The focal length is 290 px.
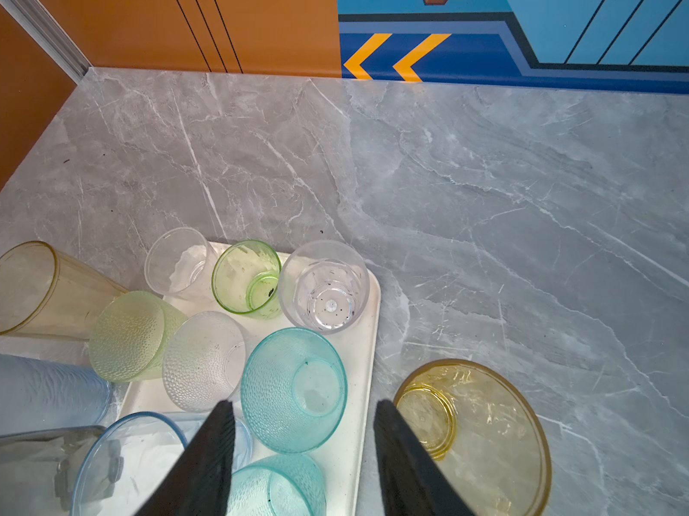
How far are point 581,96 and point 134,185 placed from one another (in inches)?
26.67

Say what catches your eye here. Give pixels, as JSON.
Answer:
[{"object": "teal glass", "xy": [293, 388]}, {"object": "short yellow glass", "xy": [474, 428]}]

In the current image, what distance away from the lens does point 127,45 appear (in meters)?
0.53

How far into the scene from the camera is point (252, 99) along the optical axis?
0.49m

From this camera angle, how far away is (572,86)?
46.5 centimetres

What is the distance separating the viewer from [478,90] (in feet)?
1.50

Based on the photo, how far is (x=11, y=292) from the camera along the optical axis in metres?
0.23

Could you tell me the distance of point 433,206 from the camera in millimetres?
390

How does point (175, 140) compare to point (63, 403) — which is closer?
point (63, 403)

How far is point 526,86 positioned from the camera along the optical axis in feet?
1.56

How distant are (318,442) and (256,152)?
388 millimetres

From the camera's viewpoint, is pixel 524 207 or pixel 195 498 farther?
pixel 524 207

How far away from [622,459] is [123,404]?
48.9cm

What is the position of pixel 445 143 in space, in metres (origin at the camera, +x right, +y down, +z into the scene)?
(0.138, -0.152, 0.425)

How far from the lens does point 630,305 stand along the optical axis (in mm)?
336

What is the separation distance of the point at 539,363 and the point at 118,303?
41.8cm

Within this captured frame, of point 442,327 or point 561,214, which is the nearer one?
point 442,327

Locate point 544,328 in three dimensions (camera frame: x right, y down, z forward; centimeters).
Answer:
(20.3, 6.8, 33.1)
